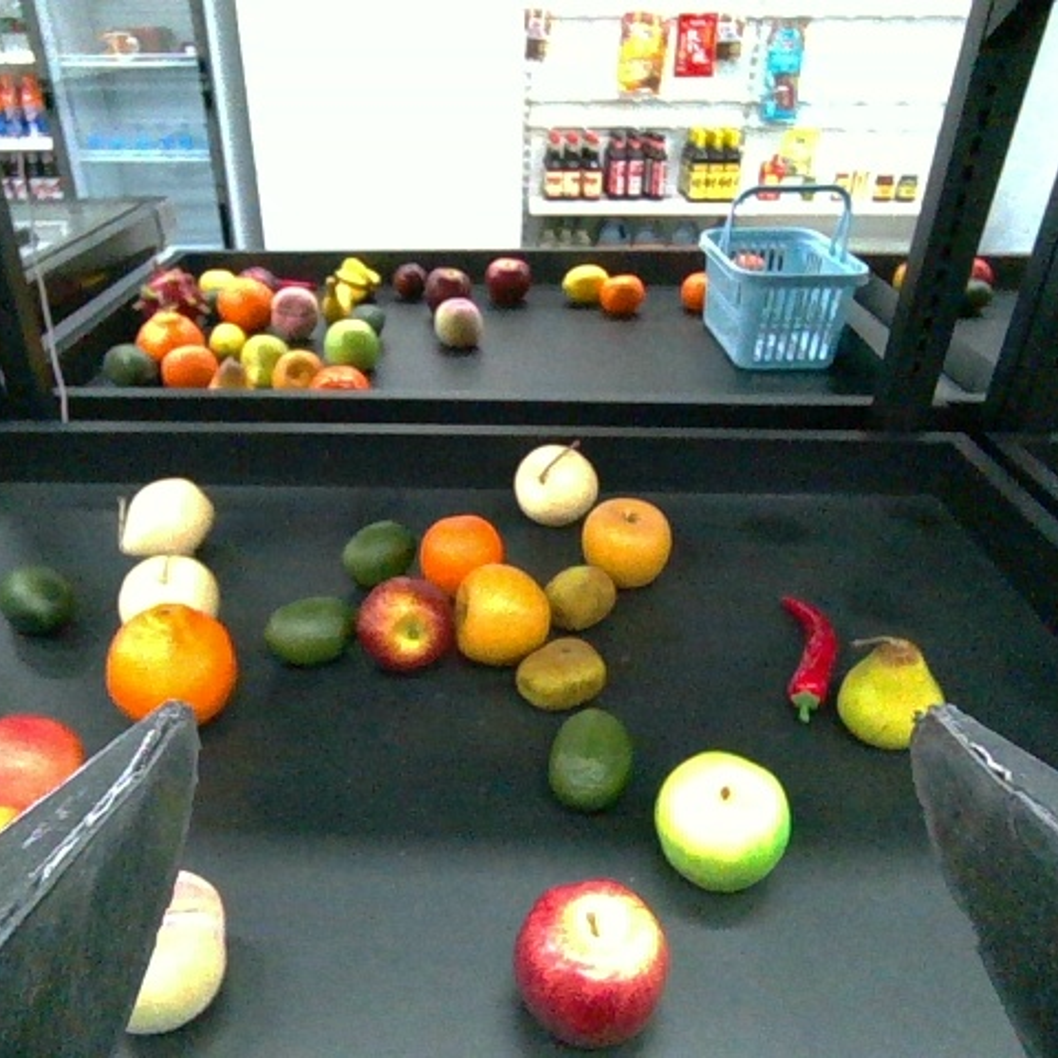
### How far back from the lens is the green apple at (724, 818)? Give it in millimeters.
Approx. 532 mm.

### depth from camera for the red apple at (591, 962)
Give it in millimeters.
Approx. 446 mm.

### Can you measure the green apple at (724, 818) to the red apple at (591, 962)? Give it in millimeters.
Approx. 134 mm.

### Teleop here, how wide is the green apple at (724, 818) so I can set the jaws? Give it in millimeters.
Approx. 80 mm.

